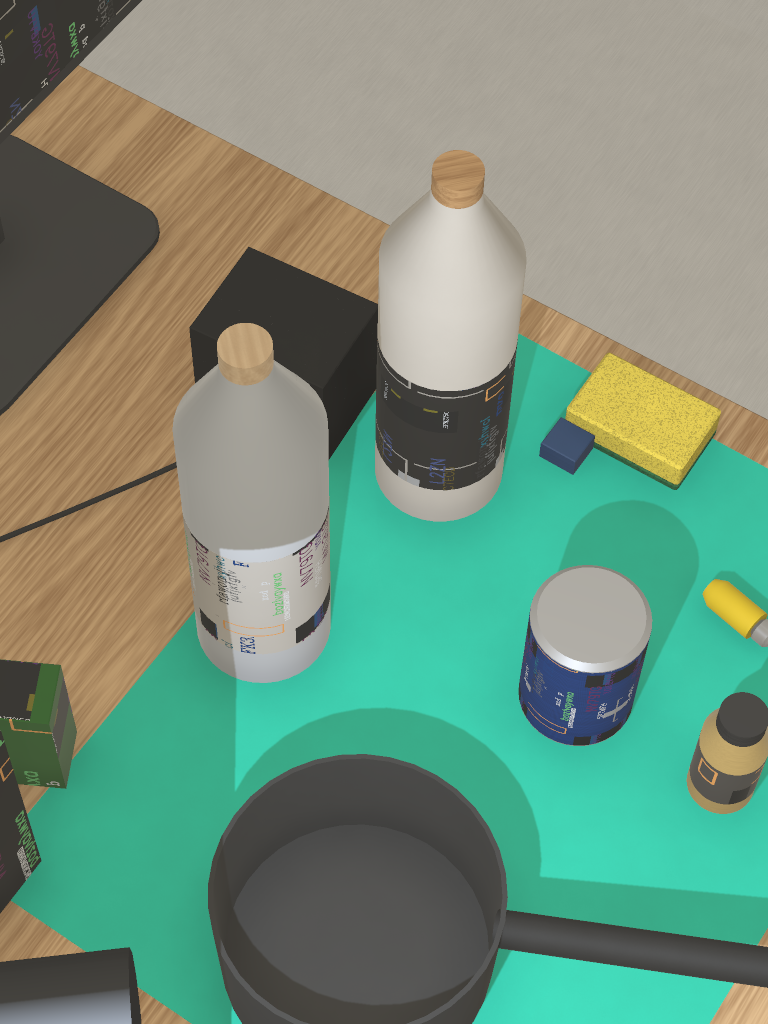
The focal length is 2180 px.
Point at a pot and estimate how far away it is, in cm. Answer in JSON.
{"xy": [395, 904], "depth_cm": 132.5}
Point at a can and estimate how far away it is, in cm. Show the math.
Location: (583, 654)
Edges: (525, 640), (641, 670)
Apparent size = sqrt((641 - 525)^2 + (670 - 640)^2) = 120 px
True size: about 7.3 cm
Distance from the camera = focal length * true size / apparent size = 2180 * 7.3 / 120 = 132.6 cm
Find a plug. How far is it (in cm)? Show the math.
Location: (737, 610)
Edges: (730, 624), (750, 600)
Apparent size = sqrt((750 - 730)^2 + (624 - 600)^2) = 31 px
True size: about 2.0 cm
Distance from the camera = focal length * true size / apparent size = 2180 * 2.0 / 31 = 140.6 cm
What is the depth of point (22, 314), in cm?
154.6
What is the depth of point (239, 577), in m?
1.29
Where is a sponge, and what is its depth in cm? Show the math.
Location: (644, 420)
Edges: (581, 388), (702, 452)
Apparent size = sqrt((702 - 581)^2 + (452 - 388)^2) = 137 px
True size: about 9.4 cm
Distance from the camera = focal length * true size / apparent size = 2180 * 9.4 / 137 = 149.6 cm
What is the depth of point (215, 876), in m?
1.24
